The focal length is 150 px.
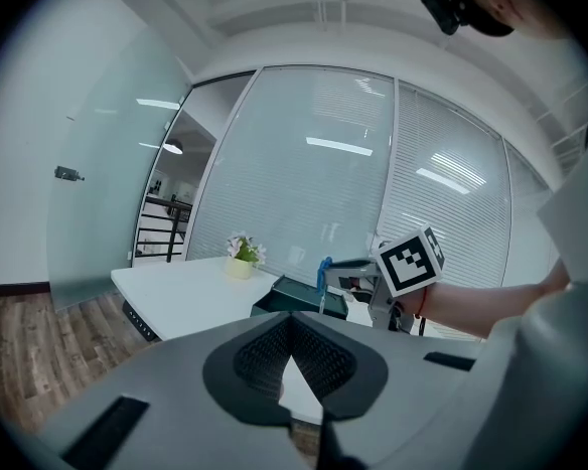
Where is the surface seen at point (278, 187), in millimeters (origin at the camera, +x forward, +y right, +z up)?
(856, -91, 275)

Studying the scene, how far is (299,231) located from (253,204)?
1.067ft

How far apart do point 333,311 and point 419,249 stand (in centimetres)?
35.9

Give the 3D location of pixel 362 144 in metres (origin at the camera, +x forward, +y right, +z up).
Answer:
(0.771, 0.403, 0.534)

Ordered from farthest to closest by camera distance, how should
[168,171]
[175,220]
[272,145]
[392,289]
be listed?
[168,171], [175,220], [272,145], [392,289]

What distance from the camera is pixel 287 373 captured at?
0.230 m

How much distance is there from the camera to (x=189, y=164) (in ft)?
7.874

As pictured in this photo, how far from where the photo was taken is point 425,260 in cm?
14.3

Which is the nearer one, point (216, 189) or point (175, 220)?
point (216, 189)

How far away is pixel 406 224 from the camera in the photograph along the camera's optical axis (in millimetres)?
714

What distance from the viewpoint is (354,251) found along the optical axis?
757 mm

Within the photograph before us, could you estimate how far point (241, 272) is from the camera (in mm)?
617

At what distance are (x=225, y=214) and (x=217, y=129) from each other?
2093mm

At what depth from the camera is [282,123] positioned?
0.877 m

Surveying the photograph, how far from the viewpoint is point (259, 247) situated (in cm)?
71.3

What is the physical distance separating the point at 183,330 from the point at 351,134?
112.9cm

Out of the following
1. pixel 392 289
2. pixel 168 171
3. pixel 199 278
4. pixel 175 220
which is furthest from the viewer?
pixel 168 171

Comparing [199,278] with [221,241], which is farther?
[221,241]

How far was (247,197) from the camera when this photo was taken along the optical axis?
89.3 cm

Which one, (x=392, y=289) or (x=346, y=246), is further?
(x=346, y=246)

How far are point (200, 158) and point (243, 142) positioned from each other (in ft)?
7.116

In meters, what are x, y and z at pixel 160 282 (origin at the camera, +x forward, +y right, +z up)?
(0.363, -0.405, -0.143)

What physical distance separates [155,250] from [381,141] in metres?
3.010
